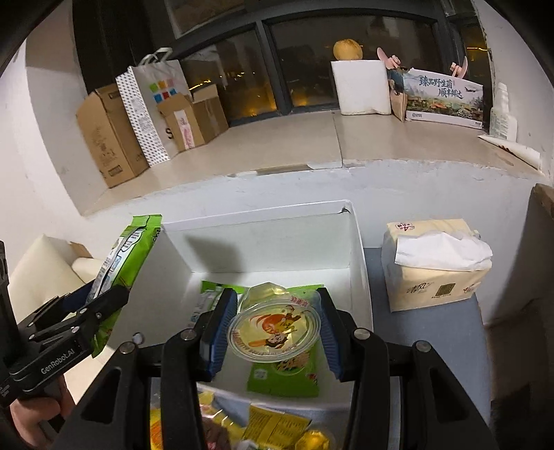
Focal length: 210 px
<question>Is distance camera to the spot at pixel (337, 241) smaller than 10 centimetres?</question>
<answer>no</answer>
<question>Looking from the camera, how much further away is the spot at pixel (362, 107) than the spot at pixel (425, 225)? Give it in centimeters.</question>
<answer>approx. 29.1 centimetres</answer>
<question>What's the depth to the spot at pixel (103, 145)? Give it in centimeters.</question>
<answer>approx. 55.1 centimetres</answer>
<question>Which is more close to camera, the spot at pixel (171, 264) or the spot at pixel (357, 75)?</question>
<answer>the spot at pixel (171, 264)</answer>
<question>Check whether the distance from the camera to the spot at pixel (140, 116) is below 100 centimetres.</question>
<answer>yes</answer>
